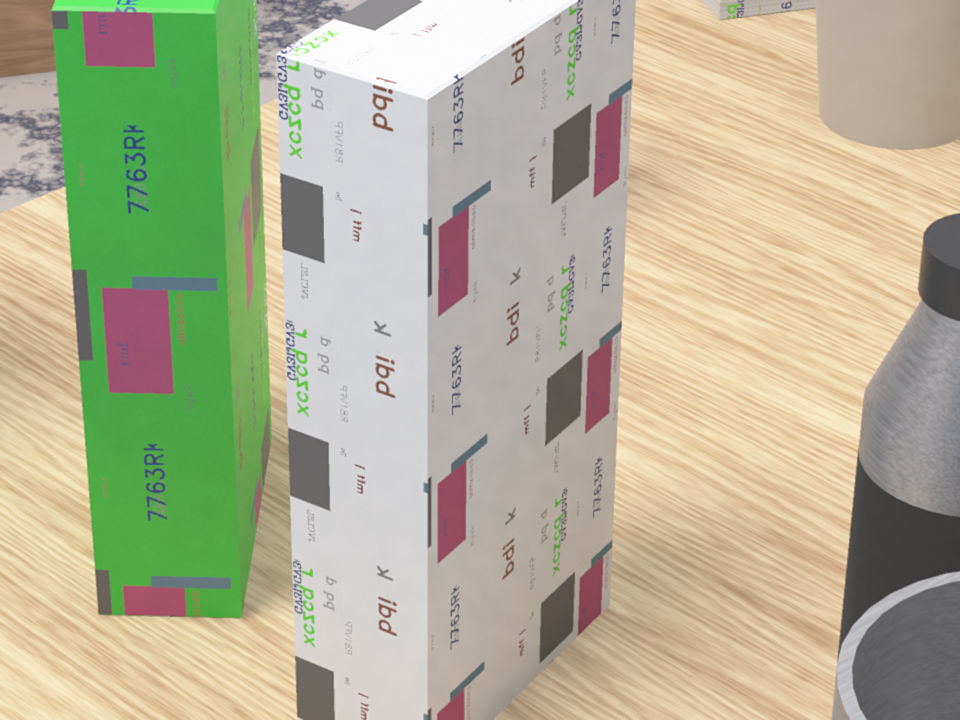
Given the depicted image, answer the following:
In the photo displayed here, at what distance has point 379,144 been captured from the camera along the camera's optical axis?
0.59m

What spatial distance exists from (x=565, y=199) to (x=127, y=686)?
0.18 metres

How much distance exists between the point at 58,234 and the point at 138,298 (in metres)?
0.24

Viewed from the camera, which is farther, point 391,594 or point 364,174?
point 391,594

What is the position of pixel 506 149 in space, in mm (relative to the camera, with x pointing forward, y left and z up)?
(614, -6, 47)

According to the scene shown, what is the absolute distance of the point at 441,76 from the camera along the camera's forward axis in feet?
1.92

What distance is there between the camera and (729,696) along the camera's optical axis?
0.71 m

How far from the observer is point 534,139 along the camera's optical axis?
2.046ft

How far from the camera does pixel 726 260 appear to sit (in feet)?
2.96

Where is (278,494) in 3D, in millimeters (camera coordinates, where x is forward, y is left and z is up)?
(784, 58, -38)

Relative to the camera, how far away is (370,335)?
618mm

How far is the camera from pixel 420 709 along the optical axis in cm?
66.4

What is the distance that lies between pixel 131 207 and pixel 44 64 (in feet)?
7.02

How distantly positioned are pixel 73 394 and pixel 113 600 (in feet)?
0.38

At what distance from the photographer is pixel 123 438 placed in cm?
70.3

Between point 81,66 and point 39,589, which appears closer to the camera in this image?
point 81,66

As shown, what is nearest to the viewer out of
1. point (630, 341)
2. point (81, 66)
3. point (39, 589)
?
point (81, 66)

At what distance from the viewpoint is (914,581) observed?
0.64m

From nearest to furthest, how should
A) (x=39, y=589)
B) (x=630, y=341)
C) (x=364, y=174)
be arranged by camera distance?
(x=364, y=174) < (x=39, y=589) < (x=630, y=341)

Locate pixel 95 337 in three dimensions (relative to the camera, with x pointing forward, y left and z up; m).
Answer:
(0.688, 0.096, 0.006)

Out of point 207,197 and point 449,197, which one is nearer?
point 449,197

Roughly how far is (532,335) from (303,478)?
2.53 inches

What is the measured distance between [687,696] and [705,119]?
335mm
